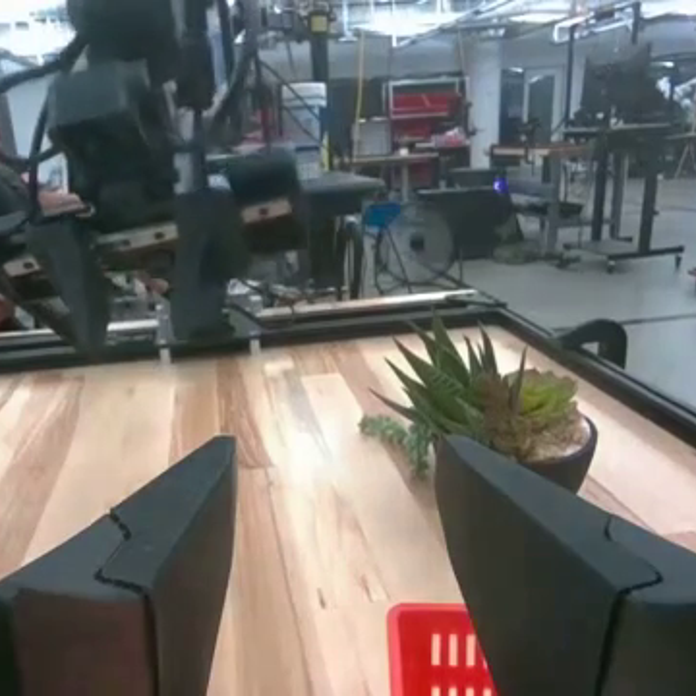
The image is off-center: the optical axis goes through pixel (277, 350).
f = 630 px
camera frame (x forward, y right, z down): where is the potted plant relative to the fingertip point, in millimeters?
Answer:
[267, 129, 15]
